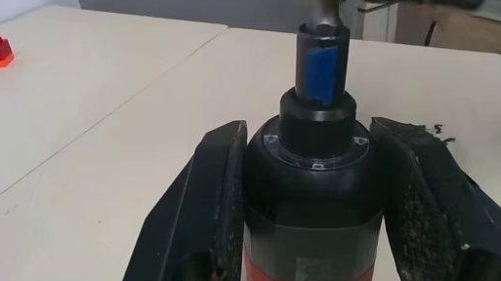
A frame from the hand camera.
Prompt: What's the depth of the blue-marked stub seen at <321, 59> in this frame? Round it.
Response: 0.08m

